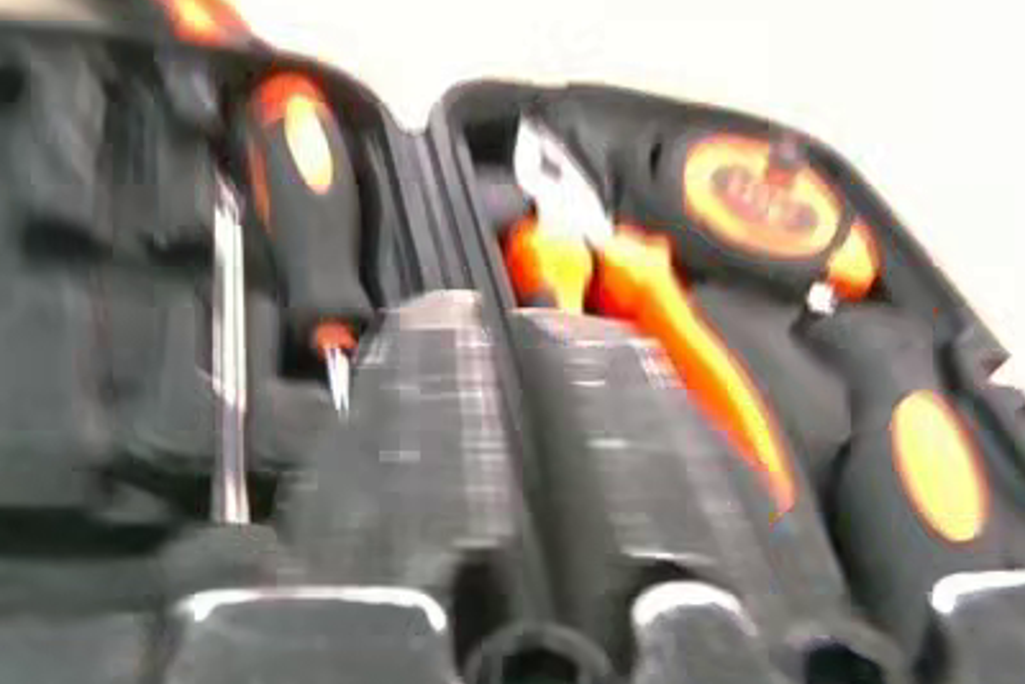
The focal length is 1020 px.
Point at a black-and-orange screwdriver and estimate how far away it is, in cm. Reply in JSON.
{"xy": [306, 198], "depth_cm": 23.6}
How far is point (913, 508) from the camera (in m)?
0.21
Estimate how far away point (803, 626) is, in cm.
6.2
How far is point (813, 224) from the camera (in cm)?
28.2
